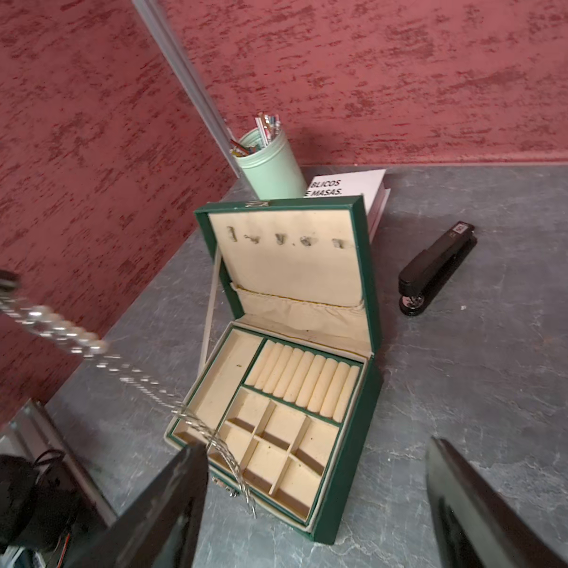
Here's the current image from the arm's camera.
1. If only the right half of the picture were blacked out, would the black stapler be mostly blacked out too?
Yes
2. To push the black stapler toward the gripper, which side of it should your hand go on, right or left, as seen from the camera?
Right
